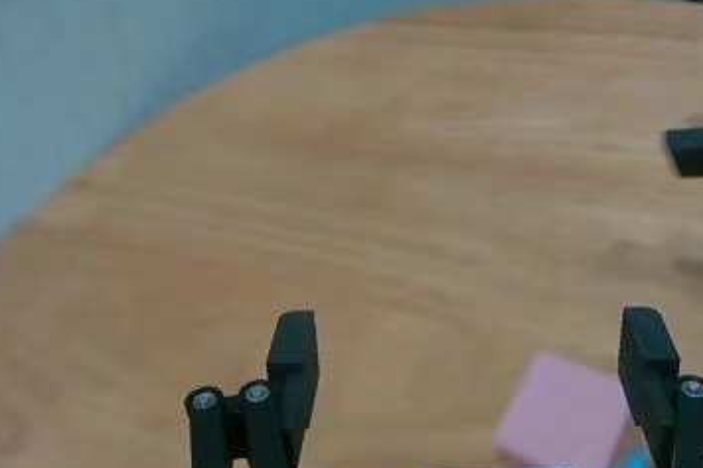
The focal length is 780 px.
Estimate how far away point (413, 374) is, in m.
0.326
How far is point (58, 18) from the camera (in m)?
0.440
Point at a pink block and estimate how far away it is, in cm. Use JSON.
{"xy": [567, 419], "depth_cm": 20.5}
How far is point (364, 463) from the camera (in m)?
0.303
